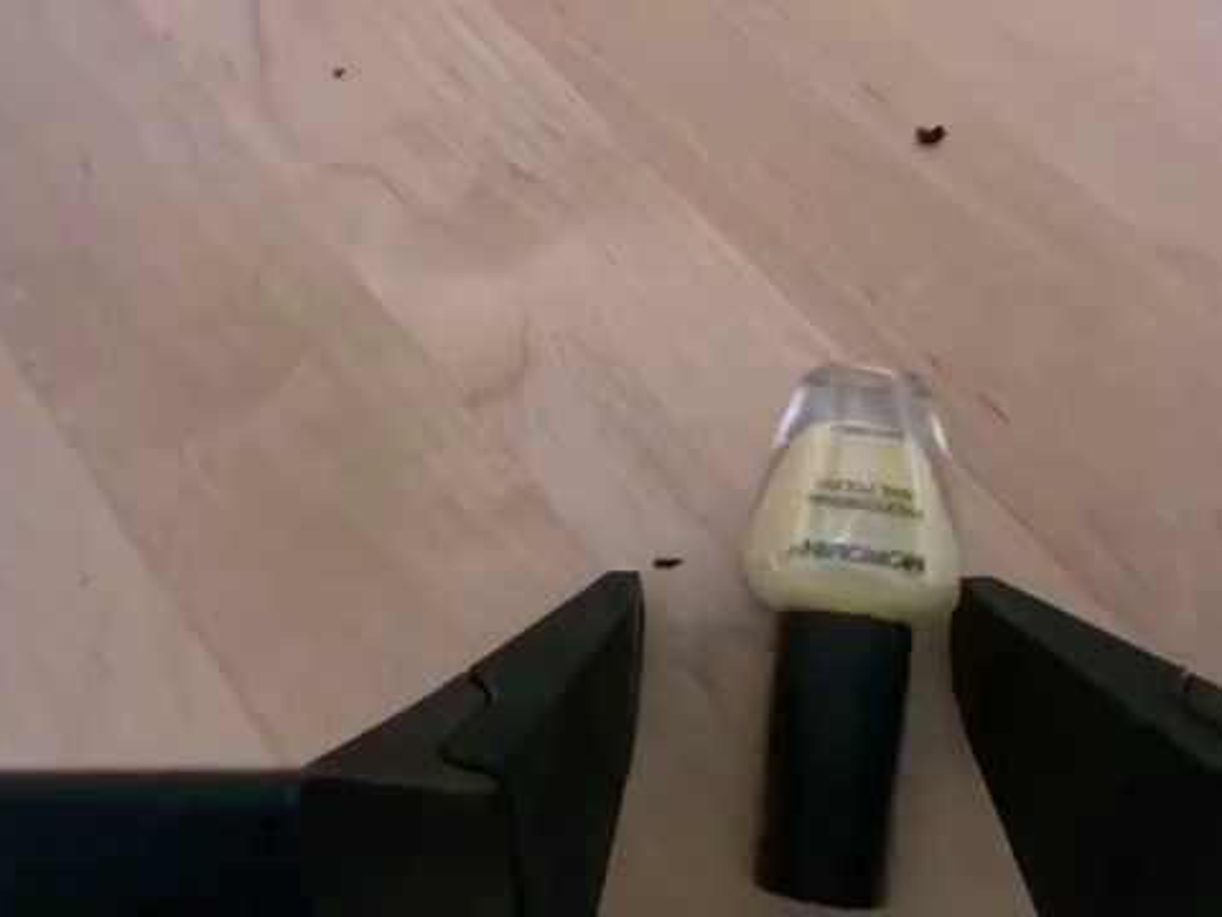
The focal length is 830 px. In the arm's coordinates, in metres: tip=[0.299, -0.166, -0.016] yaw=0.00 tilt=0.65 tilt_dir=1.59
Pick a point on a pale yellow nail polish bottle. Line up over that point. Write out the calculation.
Pale yellow nail polish bottle: at (849, 523)
Where the gripper would land: (792, 603)
Gap right in the picture: about 0.005 m
Gap up in the picture: about 0.007 m
Picture right, in the arm's axes = (cos(yaw), sin(yaw)) = (cos(0.00), sin(0.00)) = (1.000, 0.000)
Picture up, in the arm's axes = (-sin(yaw), cos(yaw)) = (0.000, 1.000)
Move = gap right * picture right + gap up * picture up = 0.005 * (1.000, 0.000) + 0.007 * (0.000, 1.000) = (0.005, 0.007) m
Goal = tip + move = (0.299, -0.166) + (0.005, 0.007) = (0.304, -0.159) m
Length of the move = sqrt(0.005^2 + 0.007^2) = 0.009 m
Lined up to begin with (within 0.02 m)? 0.009 < 0.02, so yes
